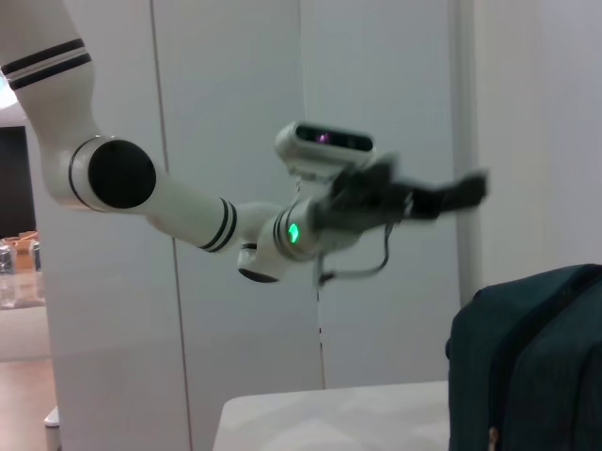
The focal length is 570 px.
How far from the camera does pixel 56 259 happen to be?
1390 millimetres

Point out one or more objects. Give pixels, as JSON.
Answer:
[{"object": "bag", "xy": [527, 366]}]

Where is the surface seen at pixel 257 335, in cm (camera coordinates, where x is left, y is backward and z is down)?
(12.8, -144.8, 27.6)

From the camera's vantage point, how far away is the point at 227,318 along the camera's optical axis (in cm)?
143.5

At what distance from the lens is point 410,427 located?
2.162 ft

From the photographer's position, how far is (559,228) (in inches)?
36.46

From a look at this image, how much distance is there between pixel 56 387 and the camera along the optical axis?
4.689ft

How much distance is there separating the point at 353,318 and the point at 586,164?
743 millimetres

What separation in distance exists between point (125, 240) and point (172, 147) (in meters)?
0.252

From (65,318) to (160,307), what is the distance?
0.757 ft

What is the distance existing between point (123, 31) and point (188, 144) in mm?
298

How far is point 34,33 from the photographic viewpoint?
1.661 ft

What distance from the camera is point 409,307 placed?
141.2cm

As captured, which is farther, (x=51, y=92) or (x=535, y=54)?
(x=535, y=54)

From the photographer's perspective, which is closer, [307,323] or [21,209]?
[307,323]

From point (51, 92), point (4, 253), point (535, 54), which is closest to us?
point (51, 92)

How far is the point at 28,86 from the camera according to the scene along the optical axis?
516mm

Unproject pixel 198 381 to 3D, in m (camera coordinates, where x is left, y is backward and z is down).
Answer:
(0.275, -1.449, 0.389)
